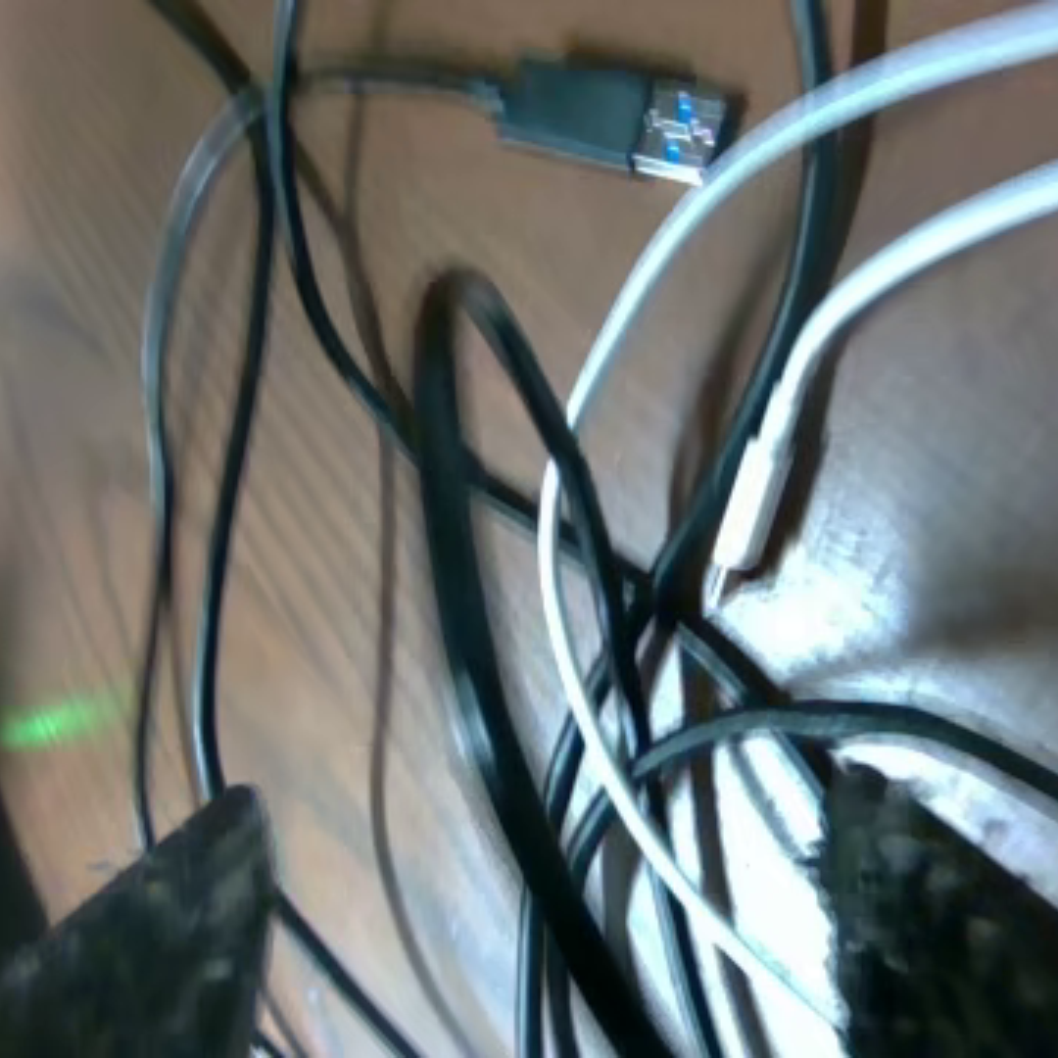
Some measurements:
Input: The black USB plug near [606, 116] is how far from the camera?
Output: 0.150 metres or so.
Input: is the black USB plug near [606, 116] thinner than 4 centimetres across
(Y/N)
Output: Y.
